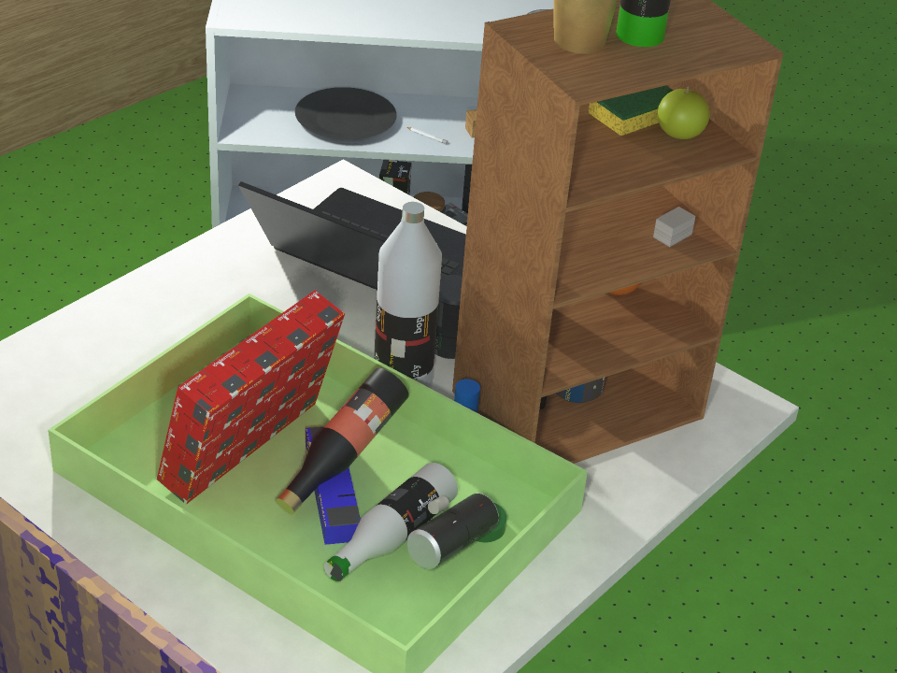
**Question:** Say the depth of the box near column 248, row 395.
**Answer:** That's 2.07 m.

**Question:** Can you estimate how far the block near column 674, row 226 is from the cap near column 438, row 505?
**Answer:** Around 0.49 m.

**Question:** Quick one: depth of the surface at column 717, row 329?
**Answer:** About 2.25 m from the camera.

**Question:** how far away is the bottle near column 393, row 519 from the camera in this shot
**Answer:** 2.05 m or so.

**Question:** In terms of depth, which comes first from the camera: the surface at column 622, row 592 or the cap near column 438, row 505?
**Answer:** The cap near column 438, row 505 is closer.

**Question:** Measure how far the bottle near column 393, row 519 and the box near column 248, row 395 are from each other.
**Answer:** About 0.25 m apart.

**Question:** Does the surface at column 229, row 359 lie beyond 4 m of the camera? Yes or no?
**Answer:** no

**Question:** Checking: how far is the block near column 674, row 226 from my camera right now?
**Answer:** 2.14 m from the camera.

